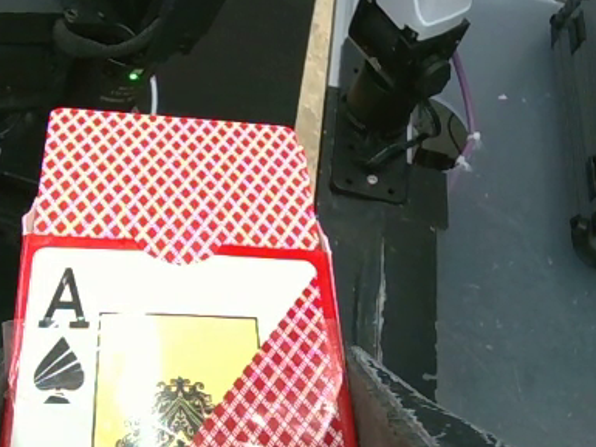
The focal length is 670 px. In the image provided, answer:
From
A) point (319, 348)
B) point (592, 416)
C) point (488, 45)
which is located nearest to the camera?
point (319, 348)

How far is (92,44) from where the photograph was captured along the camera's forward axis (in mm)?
316

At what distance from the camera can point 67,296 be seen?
0.122 meters

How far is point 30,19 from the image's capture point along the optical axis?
0.967 feet

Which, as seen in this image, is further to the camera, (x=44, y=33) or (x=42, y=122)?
(x=42, y=122)

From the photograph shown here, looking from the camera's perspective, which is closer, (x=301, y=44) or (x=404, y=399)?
(x=404, y=399)

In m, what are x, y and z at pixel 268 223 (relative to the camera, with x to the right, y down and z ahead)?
(-0.007, 0.000, 0.147)

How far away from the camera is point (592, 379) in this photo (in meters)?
0.583

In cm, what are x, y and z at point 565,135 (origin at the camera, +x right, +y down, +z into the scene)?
(27.0, -8.9, 71.6)

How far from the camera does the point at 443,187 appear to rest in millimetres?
650

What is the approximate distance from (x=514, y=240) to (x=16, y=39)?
0.485 metres

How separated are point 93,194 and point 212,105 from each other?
0.504 metres

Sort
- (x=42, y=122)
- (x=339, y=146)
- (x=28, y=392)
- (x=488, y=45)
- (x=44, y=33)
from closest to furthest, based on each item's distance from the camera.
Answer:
1. (x=28, y=392)
2. (x=44, y=33)
3. (x=42, y=122)
4. (x=339, y=146)
5. (x=488, y=45)

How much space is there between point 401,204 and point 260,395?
51.7 cm

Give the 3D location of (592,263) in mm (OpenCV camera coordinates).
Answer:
(266, 38, 640)

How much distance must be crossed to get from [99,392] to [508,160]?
2.082ft

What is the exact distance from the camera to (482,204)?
2.140ft

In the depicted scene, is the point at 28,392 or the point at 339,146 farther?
the point at 339,146

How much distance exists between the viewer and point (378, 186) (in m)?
0.624

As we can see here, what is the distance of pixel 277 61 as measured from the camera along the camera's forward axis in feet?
2.242

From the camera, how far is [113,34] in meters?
0.321
